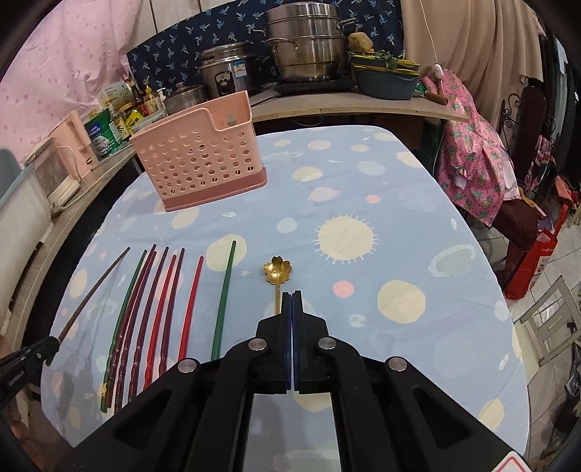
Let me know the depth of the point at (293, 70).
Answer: 60.4 cm or so.
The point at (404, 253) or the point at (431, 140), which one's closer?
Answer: The point at (404, 253) is closest.
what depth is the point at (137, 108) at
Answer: Maybe 72.9 cm.
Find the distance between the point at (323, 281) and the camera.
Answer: 21.3 cm.
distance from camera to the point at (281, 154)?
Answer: I'd estimate 40.6 cm.
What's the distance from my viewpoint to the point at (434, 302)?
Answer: I'd estimate 17.4 cm.
